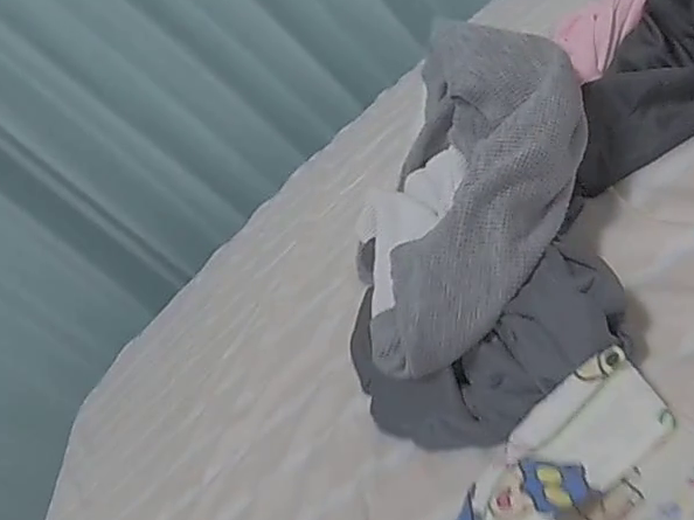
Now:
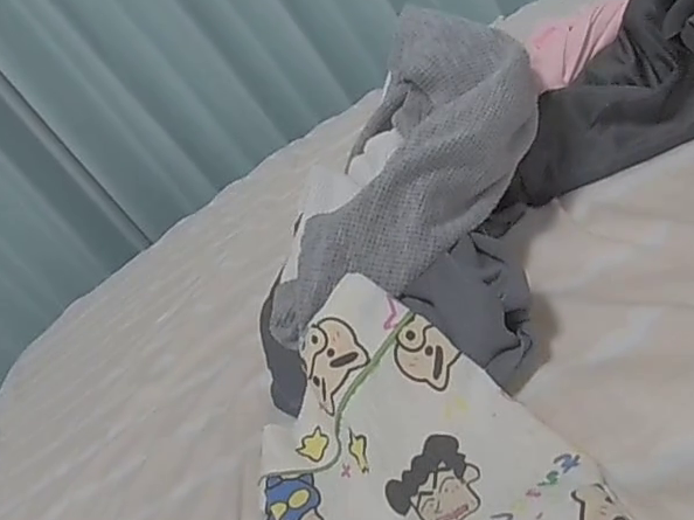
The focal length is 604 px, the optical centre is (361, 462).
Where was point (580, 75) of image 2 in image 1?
[613, 62]
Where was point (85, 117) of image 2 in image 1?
[100, 165]
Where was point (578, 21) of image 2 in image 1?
[601, 9]
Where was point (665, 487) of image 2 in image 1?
out of view
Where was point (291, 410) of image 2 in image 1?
[402, 432]
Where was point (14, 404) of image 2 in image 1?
[88, 459]
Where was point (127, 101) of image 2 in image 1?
[139, 142]
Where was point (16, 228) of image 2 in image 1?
[52, 285]
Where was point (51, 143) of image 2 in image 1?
[71, 196]
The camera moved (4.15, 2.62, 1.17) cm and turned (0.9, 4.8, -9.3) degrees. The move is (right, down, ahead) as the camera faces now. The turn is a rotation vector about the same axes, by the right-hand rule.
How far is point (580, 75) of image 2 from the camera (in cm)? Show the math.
In image 1: (613, 62)
Lens distortion: too large to triangulate
Depth by eye ≈ 39.6 cm
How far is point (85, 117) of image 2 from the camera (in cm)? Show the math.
In image 1: (100, 165)
Lens distortion: too large to triangulate
Depth by eye ≈ 117.0 cm
